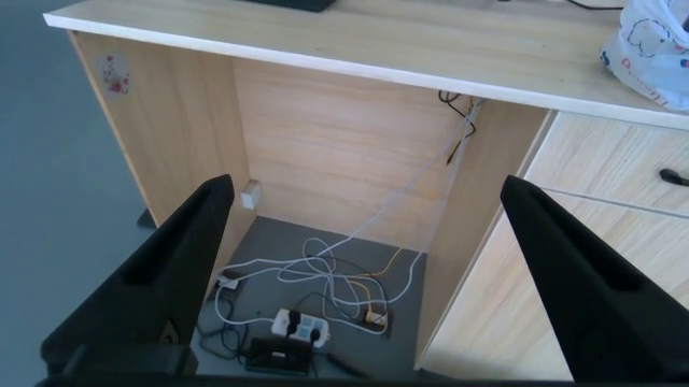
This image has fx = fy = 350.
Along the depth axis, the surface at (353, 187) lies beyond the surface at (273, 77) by 0.2 m.
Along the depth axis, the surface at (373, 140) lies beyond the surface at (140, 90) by 0.4 m.
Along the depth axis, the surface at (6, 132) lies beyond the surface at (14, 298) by 0.5 m.
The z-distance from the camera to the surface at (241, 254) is 1.3 m.
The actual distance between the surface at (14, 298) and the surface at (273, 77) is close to 1.2 m.
